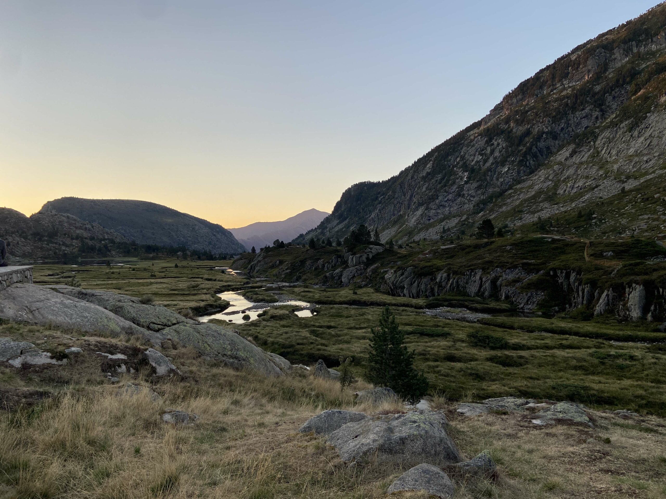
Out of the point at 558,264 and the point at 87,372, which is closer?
the point at 87,372

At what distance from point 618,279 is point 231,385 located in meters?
73.6

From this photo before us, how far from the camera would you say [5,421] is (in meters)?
7.65

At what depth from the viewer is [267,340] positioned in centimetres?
4750

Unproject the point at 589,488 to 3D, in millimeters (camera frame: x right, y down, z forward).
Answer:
(6159, 5748, 7566)

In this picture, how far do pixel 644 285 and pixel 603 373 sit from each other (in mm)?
31956

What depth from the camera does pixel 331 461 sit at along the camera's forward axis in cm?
761

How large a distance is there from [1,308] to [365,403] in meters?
20.0

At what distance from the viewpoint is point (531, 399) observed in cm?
2422

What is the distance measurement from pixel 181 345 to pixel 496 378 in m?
32.1

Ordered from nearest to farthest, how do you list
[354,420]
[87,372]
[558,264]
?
[354,420], [87,372], [558,264]

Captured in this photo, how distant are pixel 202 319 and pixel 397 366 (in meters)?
49.9

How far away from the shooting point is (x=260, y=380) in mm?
18703

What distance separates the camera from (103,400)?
995 centimetres

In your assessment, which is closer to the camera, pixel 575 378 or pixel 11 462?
pixel 11 462

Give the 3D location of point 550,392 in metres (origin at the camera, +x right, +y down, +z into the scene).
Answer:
(20.39, 13.43, 29.64)

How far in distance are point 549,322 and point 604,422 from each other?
174ft

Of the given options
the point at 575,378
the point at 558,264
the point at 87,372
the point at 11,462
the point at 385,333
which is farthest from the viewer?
the point at 558,264

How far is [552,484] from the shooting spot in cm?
759

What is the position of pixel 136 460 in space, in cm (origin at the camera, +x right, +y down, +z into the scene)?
(-431, 462, 692)

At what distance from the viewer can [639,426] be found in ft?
50.6

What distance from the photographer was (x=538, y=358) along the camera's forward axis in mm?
40219

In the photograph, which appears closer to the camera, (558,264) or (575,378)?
(575,378)
